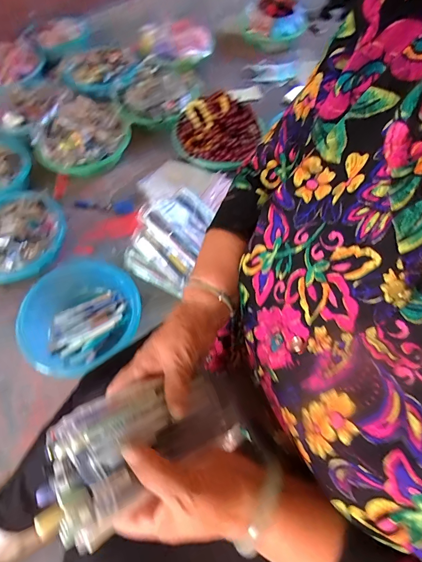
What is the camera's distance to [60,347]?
0.662 meters

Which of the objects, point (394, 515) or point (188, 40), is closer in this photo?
point (394, 515)

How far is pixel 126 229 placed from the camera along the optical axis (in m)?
0.804

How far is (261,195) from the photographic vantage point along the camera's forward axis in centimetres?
39.2

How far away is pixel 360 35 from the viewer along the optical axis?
22.3 centimetres

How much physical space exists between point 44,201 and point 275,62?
92.4 centimetres

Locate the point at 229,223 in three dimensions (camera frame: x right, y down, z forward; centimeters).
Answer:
(2.1, -6.7, 38.9)

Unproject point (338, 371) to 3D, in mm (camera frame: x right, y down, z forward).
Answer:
(89, 64, 235)

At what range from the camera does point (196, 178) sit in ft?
2.739

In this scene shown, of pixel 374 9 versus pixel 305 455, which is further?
pixel 305 455

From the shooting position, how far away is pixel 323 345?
237 mm

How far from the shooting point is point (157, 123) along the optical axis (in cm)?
90.9

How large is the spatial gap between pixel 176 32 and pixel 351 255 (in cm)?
123.8

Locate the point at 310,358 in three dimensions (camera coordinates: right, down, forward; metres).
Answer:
(0.076, 0.059, 0.253)

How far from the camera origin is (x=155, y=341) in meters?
0.331

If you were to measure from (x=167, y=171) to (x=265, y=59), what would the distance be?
0.646 meters

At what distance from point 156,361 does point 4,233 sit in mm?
574

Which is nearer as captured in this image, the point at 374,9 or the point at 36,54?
the point at 374,9

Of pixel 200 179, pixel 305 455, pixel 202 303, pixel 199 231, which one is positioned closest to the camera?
pixel 305 455

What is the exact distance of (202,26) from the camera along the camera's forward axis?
1.262 meters

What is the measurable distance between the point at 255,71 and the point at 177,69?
0.277 metres

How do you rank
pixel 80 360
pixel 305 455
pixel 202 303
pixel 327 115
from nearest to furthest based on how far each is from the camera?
pixel 327 115
pixel 305 455
pixel 202 303
pixel 80 360

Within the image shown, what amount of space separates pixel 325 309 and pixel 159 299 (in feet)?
1.719
